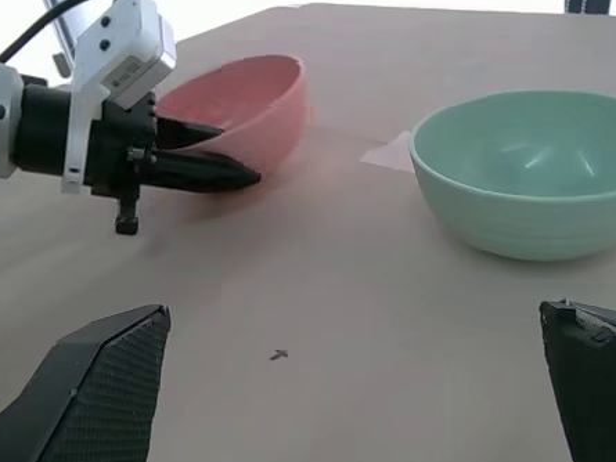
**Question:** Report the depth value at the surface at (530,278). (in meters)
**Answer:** 0.269 m.

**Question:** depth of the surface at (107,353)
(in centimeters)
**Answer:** 7.4 cm.

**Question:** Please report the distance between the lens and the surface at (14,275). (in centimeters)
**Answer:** 34.3 cm.

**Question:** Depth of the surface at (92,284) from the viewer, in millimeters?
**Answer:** 324 mm.

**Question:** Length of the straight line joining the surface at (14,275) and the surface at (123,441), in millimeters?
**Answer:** 311 mm.

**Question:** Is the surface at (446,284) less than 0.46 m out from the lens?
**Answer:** Yes.

